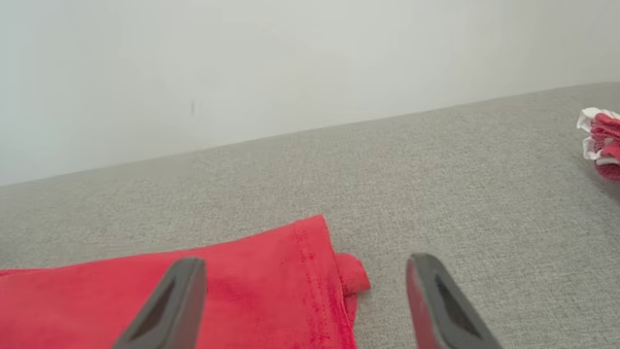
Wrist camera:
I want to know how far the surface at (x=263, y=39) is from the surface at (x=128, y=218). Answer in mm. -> Estimated: 329 millimeters.
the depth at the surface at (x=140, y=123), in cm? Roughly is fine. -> Somewhere near 66 centimeters.
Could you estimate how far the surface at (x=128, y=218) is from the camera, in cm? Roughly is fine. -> Approximately 36 centimeters.
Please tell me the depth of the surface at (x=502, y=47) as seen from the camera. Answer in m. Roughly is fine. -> About 0.62 meters.
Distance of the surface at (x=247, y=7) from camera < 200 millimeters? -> no
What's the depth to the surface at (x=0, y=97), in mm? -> Its depth is about 648 millimeters.
